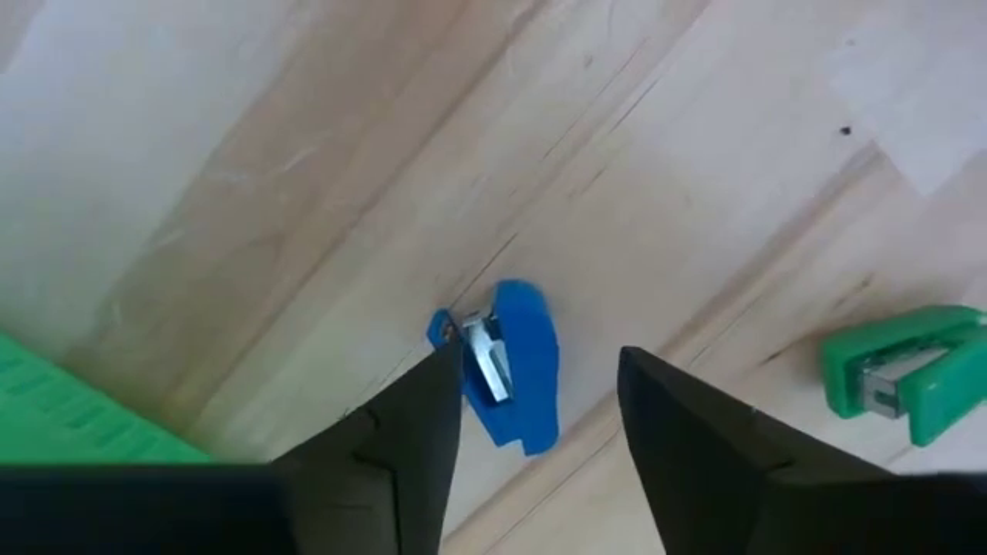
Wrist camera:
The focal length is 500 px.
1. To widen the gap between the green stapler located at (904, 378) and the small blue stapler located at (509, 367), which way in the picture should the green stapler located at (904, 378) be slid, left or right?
right
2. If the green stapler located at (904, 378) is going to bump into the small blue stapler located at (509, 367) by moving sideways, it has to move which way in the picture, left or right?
left
